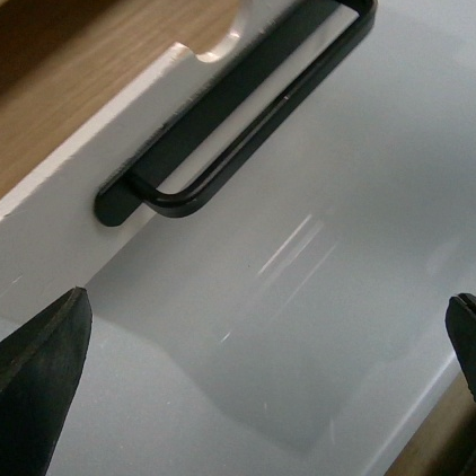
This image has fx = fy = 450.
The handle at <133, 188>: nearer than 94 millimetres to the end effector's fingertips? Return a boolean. false
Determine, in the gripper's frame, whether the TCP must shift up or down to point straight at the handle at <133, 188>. down
